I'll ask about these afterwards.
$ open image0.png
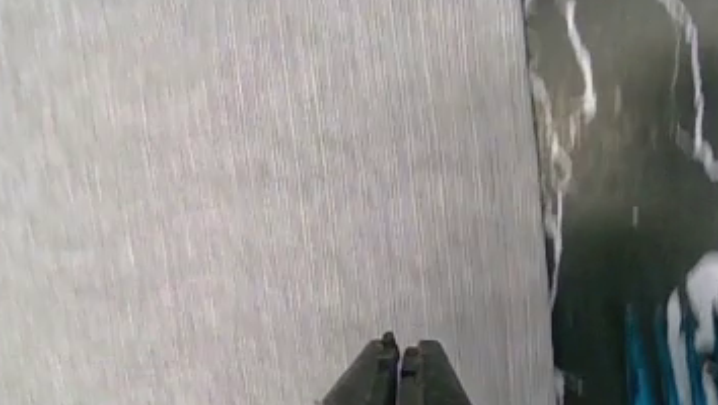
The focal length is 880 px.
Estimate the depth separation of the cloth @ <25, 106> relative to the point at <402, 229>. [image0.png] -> 3.1 cm
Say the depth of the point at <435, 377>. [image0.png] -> 12.0 cm
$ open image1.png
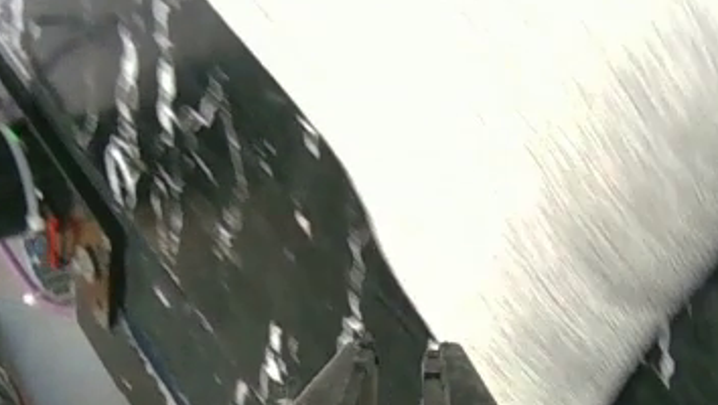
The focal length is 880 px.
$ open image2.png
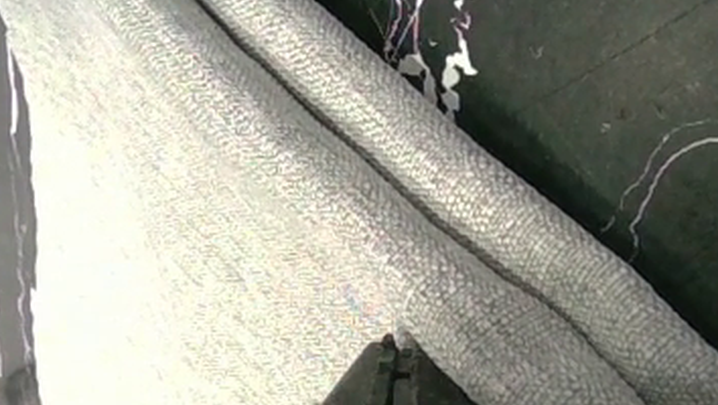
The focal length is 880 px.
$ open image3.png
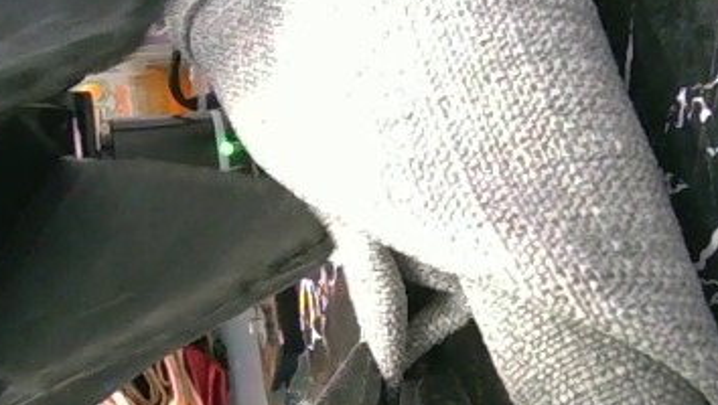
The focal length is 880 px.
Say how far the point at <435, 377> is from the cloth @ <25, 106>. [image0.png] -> 14.4 cm
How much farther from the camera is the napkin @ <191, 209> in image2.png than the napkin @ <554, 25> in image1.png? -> 3.2 cm
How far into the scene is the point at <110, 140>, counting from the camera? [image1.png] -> 41.8 cm
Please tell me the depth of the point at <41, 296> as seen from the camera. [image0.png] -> 22.4 cm
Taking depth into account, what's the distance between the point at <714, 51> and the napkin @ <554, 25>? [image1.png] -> 4.0 cm
